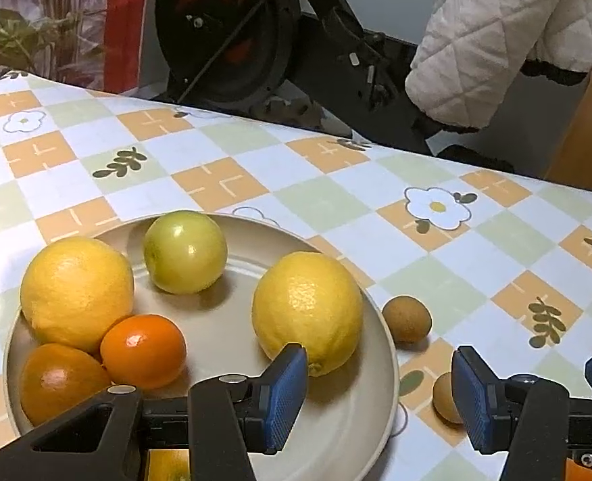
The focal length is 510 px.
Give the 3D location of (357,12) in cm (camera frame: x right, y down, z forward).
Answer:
(15.2, -61.7, 126.8)

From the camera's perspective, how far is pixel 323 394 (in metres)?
0.246

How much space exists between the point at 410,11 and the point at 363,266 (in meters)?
1.080

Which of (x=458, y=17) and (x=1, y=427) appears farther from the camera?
(x=458, y=17)

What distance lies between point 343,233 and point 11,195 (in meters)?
0.247

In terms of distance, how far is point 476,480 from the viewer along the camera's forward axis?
22.1cm

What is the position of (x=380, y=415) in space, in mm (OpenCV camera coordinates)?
(37, 81, 221)

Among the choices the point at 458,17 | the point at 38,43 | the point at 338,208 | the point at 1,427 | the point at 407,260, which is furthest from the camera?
the point at 38,43

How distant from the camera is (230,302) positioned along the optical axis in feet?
0.929

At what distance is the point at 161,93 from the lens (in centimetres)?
141.7

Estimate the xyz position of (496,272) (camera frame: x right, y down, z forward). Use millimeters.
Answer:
(143, 24, 342)

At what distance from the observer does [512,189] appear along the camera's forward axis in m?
0.435

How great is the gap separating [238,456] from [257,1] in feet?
3.697

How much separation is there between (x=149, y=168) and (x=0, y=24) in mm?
611

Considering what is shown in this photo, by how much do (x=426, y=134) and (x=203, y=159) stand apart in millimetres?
785

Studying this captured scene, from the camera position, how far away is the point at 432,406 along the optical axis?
254 mm

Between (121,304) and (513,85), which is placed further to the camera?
(513,85)

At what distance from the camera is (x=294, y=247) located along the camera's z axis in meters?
0.296

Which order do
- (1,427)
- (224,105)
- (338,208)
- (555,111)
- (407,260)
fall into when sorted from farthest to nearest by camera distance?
(224,105)
(555,111)
(338,208)
(407,260)
(1,427)

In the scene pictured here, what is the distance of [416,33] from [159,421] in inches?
50.87

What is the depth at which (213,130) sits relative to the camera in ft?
1.412

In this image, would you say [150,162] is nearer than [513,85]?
Yes

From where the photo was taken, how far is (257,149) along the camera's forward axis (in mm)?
418
